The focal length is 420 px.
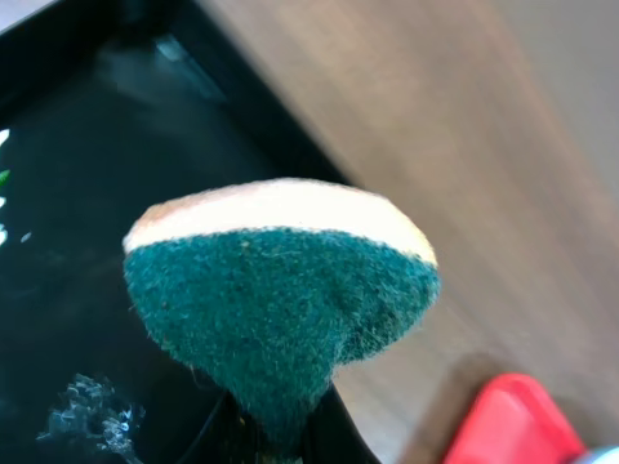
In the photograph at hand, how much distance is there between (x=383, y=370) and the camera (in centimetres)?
27.6

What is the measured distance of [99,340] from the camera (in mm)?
190

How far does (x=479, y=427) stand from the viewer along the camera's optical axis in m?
0.310

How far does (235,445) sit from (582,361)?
434 mm

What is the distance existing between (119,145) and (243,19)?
11.2cm

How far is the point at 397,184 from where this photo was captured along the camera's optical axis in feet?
0.991

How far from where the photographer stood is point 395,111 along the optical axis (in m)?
0.309

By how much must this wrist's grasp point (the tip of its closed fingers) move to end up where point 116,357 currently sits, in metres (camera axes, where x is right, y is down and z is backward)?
(-0.085, 0.026, -0.098)

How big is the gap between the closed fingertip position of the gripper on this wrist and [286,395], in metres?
0.024

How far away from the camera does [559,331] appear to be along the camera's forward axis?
38.2cm

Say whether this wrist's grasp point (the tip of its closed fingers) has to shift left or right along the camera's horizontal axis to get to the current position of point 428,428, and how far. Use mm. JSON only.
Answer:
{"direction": "right", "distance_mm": 88}

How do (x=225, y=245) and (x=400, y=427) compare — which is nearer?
(x=225, y=245)

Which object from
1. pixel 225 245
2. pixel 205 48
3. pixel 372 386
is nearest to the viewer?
pixel 225 245

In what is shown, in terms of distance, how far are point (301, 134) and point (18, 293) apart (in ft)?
0.497

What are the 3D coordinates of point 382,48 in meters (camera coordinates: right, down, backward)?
(0.053, -0.135, -0.311)

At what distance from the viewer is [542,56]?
38.7 centimetres

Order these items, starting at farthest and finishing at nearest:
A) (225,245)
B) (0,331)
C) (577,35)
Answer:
1. (577,35)
2. (0,331)
3. (225,245)

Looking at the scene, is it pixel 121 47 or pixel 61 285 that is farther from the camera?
pixel 121 47

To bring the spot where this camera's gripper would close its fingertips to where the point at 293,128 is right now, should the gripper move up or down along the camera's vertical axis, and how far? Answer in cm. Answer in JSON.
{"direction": "up", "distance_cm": 8.8}

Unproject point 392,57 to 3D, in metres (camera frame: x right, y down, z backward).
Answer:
(0.061, -0.130, -0.315)

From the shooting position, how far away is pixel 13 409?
0.556ft

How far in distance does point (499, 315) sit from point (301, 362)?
1.036ft

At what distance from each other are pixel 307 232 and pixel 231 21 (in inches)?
9.00

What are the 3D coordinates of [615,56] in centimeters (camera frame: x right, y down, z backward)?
(25.5, -14.7, -36.3)

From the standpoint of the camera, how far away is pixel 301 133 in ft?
0.709

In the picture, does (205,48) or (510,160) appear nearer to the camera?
(205,48)
